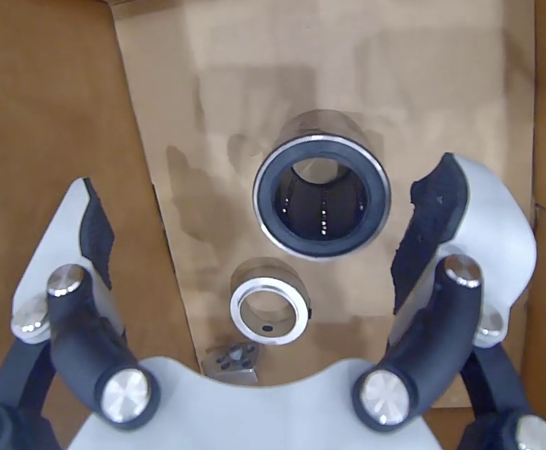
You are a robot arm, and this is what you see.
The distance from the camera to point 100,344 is 0.07 meters.
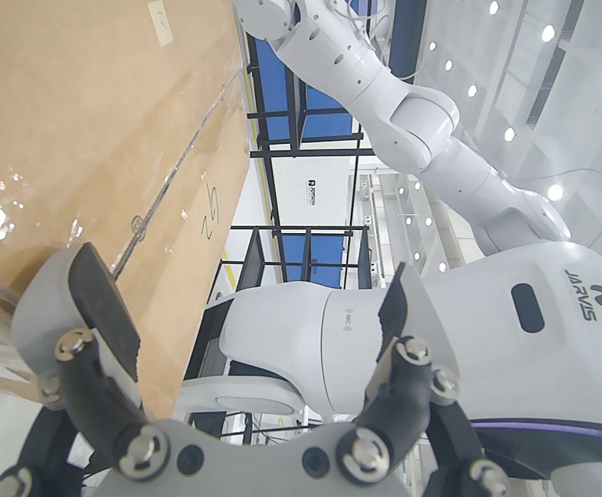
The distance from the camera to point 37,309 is 0.07 meters.
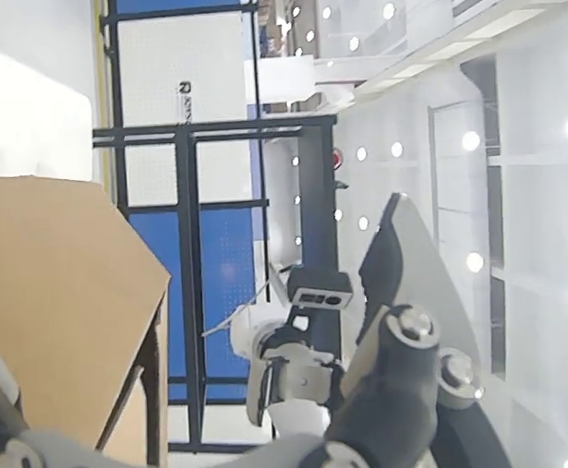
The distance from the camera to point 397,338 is 0.09 meters.
